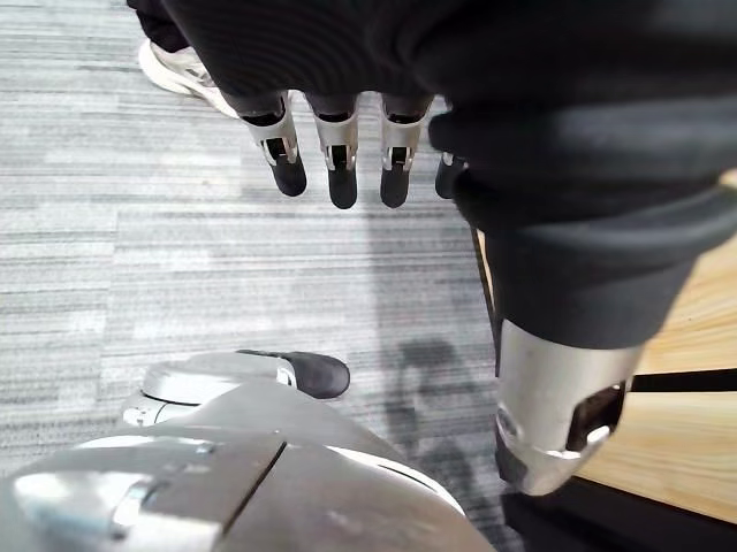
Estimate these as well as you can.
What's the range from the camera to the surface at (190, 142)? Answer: The camera is 66.5cm from the surface at (190, 142).
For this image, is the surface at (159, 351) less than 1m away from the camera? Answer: Yes
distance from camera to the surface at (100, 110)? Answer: Depth: 65.9cm.
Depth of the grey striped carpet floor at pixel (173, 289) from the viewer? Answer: Somewhere near 57.7cm.
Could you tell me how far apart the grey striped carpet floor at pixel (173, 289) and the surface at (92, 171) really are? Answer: I get 27.4cm.
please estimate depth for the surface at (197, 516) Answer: Looks like 10.2cm.
